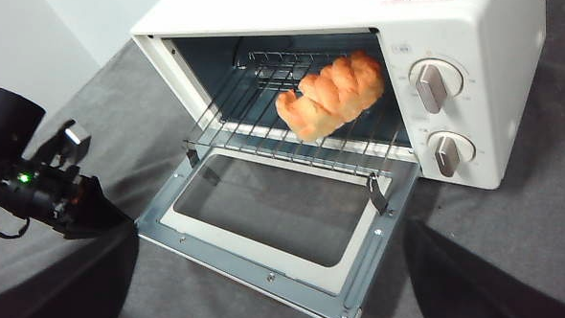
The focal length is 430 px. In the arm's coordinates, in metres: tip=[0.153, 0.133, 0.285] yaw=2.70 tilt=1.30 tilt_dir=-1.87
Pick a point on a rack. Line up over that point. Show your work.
Rack: pixel (239, 121)
Spot straight below the gripper: below the picture
Offset right in the picture ≈ -0.137 m
Offset up in the picture ≈ 0.359 m
Picture right, in the arm's axes = (cos(yaw), sin(yaw)) = (cos(2.70), sin(2.70)) = (-0.904, 0.427)
Picture up, in the arm's axes = (-sin(yaw), cos(yaw)) = (-0.427, -0.904)
Move = offset right * picture right + offset up * picture up = -0.137 * (-0.904, 0.427) + 0.359 * (-0.427, -0.904) = (-0.029, -0.383) m
Goal = tip + move = (0.153, 0.133) + (-0.029, -0.383) = (0.124, -0.250) m
Distance to move = sqrt((-0.029)^2 + (-0.383)^2) = 0.384 m
Lined up to begin with (within 0.02 m)? 0.384 >= 0.02, so no
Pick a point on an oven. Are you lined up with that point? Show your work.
Oven: pixel (293, 217)
Spot straight below the gripper: below the picture
Offset right in the picture ≈ -0.095 m
Offset up in the picture ≈ 0.231 m
Picture right, in the arm's axes = (cos(yaw), sin(yaw)) = (cos(2.70), sin(2.70)) = (-0.904, 0.427)
Picture up, in the arm's axes = (-sin(yaw), cos(yaw)) = (-0.427, -0.904)
Move = offset right * picture right + offset up * picture up = -0.095 * (-0.904, 0.427) + 0.231 * (-0.427, -0.904) = (-0.013, -0.249) m
Goal = tip + move = (0.153, 0.133) + (-0.013, -0.249) = (0.140, -0.116) m
Distance to move = sqrt((-0.013)^2 + (-0.249)^2) = 0.249 m
Lined up (within 0.02 m)? 0.249 >= 0.02, so no
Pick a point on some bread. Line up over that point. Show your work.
Bread: pixel (349, 85)
Spot straight below the gripper: below the picture
Offset right in the picture ≈ 0.015 m
Offset up in the picture ≈ 0.256 m
Picture right, in the arm's axes = (cos(yaw), sin(yaw)) = (cos(2.70), sin(2.70)) = (-0.904, 0.427)
Picture up, in the arm's axes = (-sin(yaw), cos(yaw)) = (-0.427, -0.904)
Move = offset right * picture right + offset up * picture up = 0.015 * (-0.904, 0.427) + 0.256 * (-0.427, -0.904) = (-0.123, -0.225) m
Goal = tip + move = (0.153, 0.133) + (-0.123, -0.225) = (0.030, -0.092) m
Distance to move = sqrt((-0.123)^2 + (-0.225)^2) = 0.256 m
Lined up to begin with (within 0.02 m)? 0.256 >= 0.02, so no
